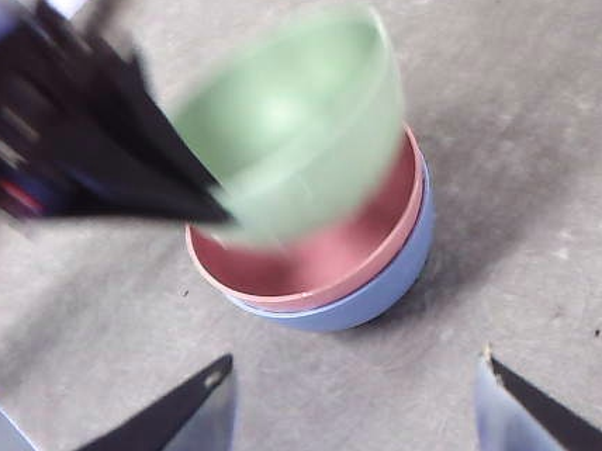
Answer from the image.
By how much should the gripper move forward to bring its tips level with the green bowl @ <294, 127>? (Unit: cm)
Ignoring sideways offset, the green bowl @ <294, 127> is ahead of the fingertips along the gripper's pointing direction by 28.2 centimeters.
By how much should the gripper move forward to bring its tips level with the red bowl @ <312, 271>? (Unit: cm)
Ignoring sideways offset, the red bowl @ <312, 271> is ahead of the fingertips along the gripper's pointing direction by 28.5 centimeters.
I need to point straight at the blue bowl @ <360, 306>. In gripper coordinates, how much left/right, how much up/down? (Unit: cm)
In the end effector's frame, pointing the fingers straight at the blue bowl @ <360, 306> calls for a shift of 0.2 centimeters to the right and 8.4 centimeters down.
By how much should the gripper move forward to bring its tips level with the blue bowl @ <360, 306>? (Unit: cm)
Ignoring sideways offset, the blue bowl @ <360, 306> is ahead of the fingertips along the gripper's pointing direction by 19.8 centimeters.
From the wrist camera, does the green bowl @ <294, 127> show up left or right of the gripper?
Measured against the claw, the green bowl @ <294, 127> lies left.
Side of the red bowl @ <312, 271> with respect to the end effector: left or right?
To reach the red bowl @ <312, 271>, the hand has to go left.
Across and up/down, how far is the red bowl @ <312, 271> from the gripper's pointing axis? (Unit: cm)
The in-plane displacement from the gripper axis to the red bowl @ <312, 271> amounts to 3.0 centimeters to the left and 10.0 centimeters down.
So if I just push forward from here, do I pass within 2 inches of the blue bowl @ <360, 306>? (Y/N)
N
